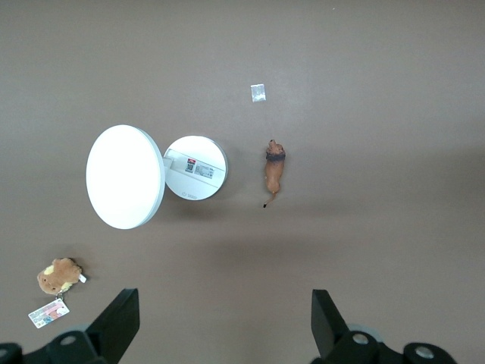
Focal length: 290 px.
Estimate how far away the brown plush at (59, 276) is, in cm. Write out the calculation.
Real size ≈ 5.8 cm
Opposite edges: (50, 265), (68, 287)
Apparent size = √((68 - 50)² + (287 - 265)²) = 28 px
Depth = focal length × real size / apparent size = 290 × 5.8 / 28 = 60.1 cm
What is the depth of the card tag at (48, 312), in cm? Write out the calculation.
Real size ≈ 7.9 cm
Opposite edges: (33, 321), (65, 304)
Apparent size = √((65 - 33)² + (321 - 304)²) = 36 px
Depth = focal length × real size / apparent size = 290 × 7.9 / 36 = 63.6 cm
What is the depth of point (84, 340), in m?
0.104
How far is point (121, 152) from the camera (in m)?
0.328
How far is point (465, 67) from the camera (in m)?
0.512
